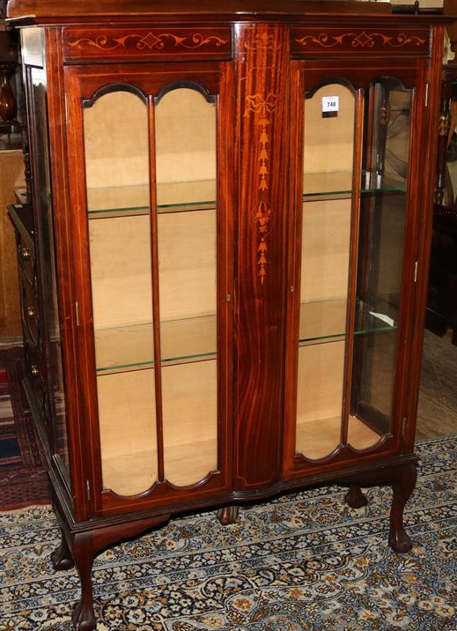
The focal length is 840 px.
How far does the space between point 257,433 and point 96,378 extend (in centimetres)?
47

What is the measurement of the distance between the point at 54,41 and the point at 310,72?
0.61 meters

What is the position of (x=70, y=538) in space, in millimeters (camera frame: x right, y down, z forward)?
(-412, 577, 2180)

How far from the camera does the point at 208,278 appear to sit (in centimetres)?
212

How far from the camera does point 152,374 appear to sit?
7.06ft

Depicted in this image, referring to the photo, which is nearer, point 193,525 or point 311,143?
point 311,143

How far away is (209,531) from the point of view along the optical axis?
268cm

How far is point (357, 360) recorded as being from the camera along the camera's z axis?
7.76 feet

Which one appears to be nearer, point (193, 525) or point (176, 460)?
point (176, 460)

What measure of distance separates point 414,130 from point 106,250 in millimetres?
850

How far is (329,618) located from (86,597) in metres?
0.66

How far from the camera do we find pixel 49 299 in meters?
2.19

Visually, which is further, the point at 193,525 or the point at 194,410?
the point at 193,525

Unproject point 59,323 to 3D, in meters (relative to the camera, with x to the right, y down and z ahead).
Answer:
(-0.41, 0.02, 2.02)

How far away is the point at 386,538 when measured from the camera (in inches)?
104

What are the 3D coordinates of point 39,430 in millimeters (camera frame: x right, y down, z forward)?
(-647, 393, 2872)

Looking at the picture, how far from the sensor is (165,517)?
7.31 feet

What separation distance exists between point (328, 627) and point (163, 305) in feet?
3.18

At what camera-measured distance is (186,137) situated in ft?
6.58

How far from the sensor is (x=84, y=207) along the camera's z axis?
192 centimetres

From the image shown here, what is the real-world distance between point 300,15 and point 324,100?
0.23m
